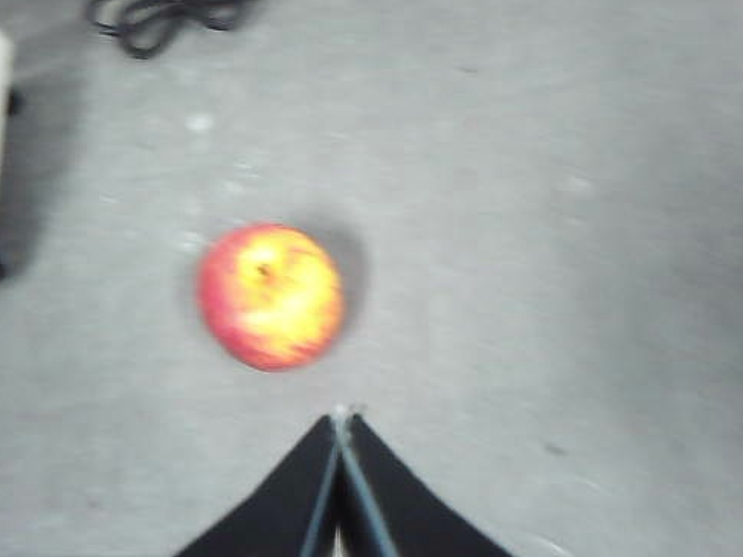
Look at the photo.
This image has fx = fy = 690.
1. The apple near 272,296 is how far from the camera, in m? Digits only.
0.338
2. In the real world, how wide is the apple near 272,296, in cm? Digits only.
7.4
